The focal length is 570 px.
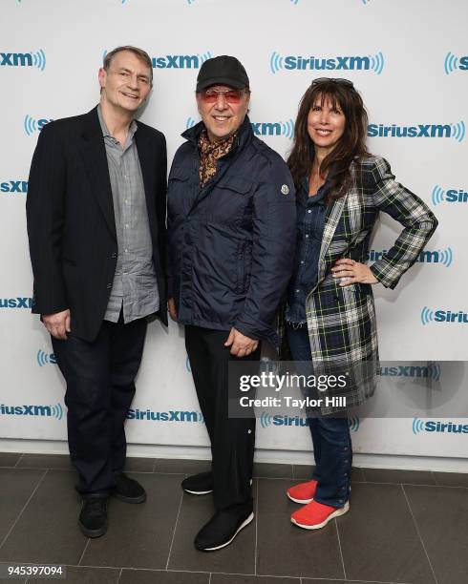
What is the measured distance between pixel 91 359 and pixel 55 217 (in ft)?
1.86

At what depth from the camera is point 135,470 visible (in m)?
2.74

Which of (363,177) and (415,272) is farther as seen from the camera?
(415,272)

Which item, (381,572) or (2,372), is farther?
(2,372)

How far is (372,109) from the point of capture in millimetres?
2357

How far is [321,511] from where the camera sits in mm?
2354

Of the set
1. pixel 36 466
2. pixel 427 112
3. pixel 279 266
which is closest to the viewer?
pixel 279 266

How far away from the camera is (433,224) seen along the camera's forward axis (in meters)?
2.07

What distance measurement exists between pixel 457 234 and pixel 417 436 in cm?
98

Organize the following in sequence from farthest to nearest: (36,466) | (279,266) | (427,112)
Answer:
(36,466) > (427,112) > (279,266)

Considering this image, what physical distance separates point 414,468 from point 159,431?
125 centimetres

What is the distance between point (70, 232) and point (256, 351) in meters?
0.83

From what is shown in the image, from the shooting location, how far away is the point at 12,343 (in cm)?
272

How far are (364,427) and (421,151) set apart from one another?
1.29 meters

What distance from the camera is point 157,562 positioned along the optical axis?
6.96 feet

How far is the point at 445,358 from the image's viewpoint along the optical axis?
262 centimetres

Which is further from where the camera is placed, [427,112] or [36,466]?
[36,466]

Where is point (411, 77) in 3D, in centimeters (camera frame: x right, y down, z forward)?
(72, -87, 232)

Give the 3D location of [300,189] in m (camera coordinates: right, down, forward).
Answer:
(0.24, -0.38, 2.12)

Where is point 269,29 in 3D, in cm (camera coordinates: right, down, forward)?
(14, -106, 231)

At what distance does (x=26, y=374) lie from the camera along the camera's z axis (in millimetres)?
2760

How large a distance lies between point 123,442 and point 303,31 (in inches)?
75.8

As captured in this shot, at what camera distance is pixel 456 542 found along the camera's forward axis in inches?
88.7
